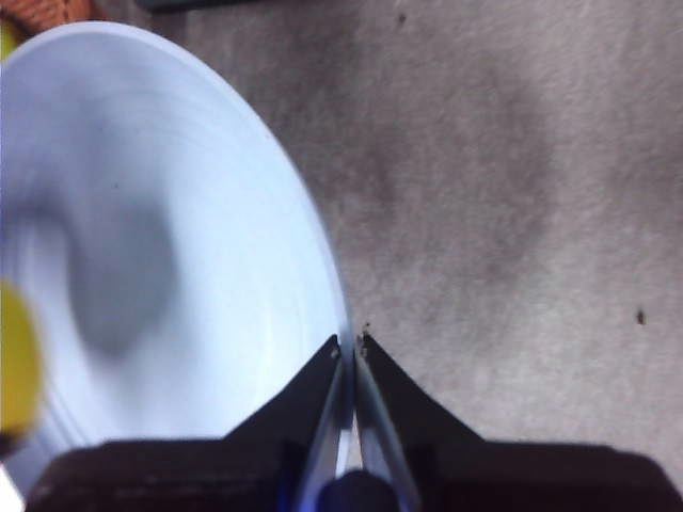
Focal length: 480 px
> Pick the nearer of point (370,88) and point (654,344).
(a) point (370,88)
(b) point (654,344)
b
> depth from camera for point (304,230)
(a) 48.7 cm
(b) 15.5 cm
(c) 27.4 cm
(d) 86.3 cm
b
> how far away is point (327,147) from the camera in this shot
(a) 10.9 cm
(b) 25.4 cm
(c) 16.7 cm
b
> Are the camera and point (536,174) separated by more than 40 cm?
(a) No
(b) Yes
a
